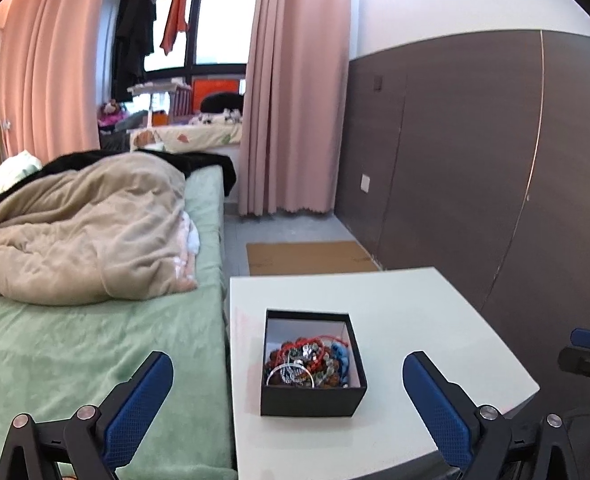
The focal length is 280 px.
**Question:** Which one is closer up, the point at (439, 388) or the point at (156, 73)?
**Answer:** Going with the point at (439, 388).

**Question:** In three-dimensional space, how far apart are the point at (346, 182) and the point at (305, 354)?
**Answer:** About 67.4 inches apart.

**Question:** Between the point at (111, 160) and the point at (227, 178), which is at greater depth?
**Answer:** That's the point at (227, 178).

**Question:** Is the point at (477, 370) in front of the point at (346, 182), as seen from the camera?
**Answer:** yes

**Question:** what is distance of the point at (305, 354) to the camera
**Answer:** 11.6 inches or so.

